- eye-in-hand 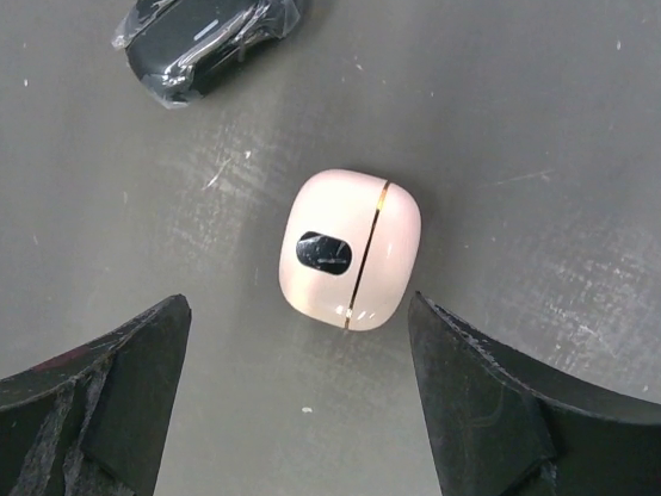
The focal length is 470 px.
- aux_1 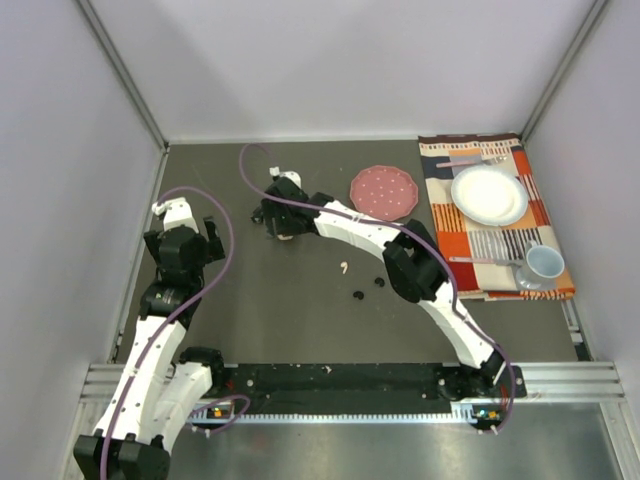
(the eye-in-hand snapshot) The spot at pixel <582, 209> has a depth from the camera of 15.7 cm.
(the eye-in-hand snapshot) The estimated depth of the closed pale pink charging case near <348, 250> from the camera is 15.2 cm.
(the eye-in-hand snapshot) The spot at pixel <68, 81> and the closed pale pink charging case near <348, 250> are 13.8 cm apart.
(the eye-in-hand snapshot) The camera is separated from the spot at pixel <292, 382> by 19.4 cm.
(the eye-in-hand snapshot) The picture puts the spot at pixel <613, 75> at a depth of 14.7 cm.
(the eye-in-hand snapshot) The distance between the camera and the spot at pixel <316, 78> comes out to 16.6 cm.
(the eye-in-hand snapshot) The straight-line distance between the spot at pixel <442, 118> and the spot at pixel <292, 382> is 11.8 cm.
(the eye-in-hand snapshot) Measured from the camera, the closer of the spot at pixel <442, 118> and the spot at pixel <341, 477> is the spot at pixel <442, 118>.
